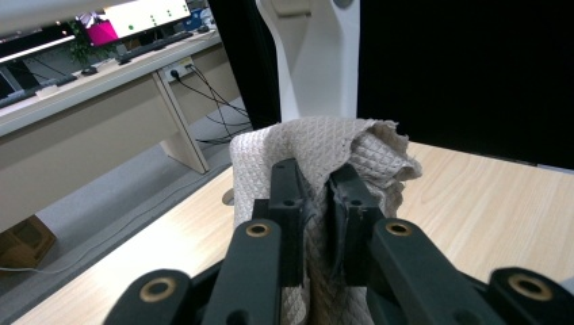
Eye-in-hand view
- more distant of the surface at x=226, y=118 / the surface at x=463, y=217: the surface at x=226, y=118
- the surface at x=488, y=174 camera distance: 39.8 cm
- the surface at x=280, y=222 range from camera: 7.7 cm
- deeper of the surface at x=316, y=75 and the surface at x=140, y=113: the surface at x=140, y=113
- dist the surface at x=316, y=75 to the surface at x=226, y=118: 222.4 cm
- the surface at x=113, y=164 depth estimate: 148.1 cm
